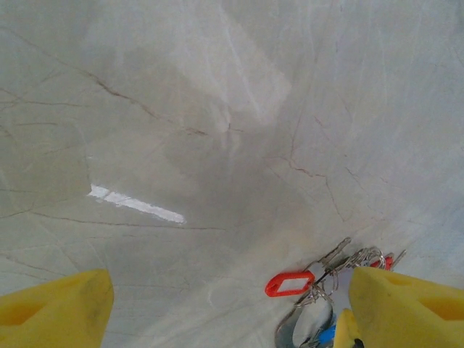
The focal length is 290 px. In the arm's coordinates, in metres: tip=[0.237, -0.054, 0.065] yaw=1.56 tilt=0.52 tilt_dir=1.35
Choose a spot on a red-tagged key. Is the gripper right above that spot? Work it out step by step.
Red-tagged key: pixel (288, 283)
Spot straight below the gripper: (175, 202)
Error right in the picture ~ 0.078 m
Error up in the picture ~ -0.105 m
Picture right, in the arm's axes = (cos(yaw), sin(yaw)) = (cos(1.56), sin(1.56)) = (0.011, 1.000)
Picture up, in the arm's axes = (-sin(yaw), cos(yaw)) = (-1.000, 0.011)
Move = error right * picture right + error up * picture up = 0.078 * (0.011, 1.000) + (-0.105) * (-1.000, 0.011) = (0.106, 0.077) m
Target = tip + move = (0.237, -0.054) + (0.106, 0.077) = (0.343, 0.023) m
Length of the move = sqrt(0.106**2 + 0.077**2) = 0.131 m
Lined up (within 0.02 m)? 0.131 >= 0.02, so no
